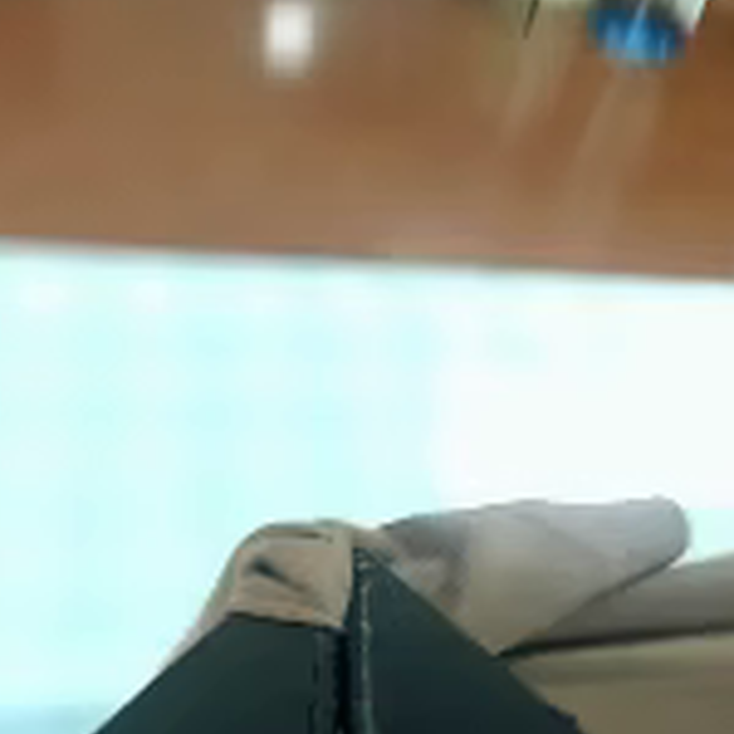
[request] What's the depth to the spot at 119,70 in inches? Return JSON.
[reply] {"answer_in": 39.5}
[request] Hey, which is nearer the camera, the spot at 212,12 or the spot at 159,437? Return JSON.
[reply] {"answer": "spot at 159,437"}
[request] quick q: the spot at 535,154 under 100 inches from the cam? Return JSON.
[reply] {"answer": true}
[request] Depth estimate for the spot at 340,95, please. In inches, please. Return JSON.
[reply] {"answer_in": 40.8}
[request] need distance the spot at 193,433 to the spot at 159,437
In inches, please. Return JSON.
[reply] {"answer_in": 0.9}
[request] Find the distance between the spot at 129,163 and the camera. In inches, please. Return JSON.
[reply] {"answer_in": 36.4}
